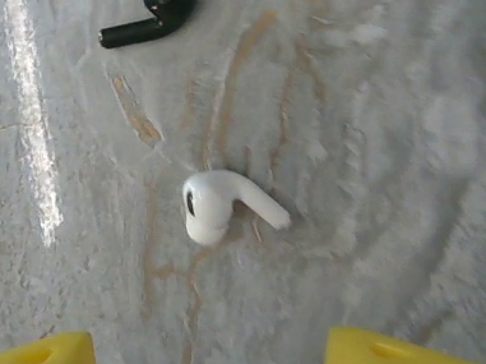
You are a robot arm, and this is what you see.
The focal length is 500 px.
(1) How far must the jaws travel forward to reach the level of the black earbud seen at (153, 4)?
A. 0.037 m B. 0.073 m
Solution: B. 0.073 m
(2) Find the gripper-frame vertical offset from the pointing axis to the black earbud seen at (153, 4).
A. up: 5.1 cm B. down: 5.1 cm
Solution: A. up: 5.1 cm
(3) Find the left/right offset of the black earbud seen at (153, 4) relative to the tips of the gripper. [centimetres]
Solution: Left: 1.3 cm
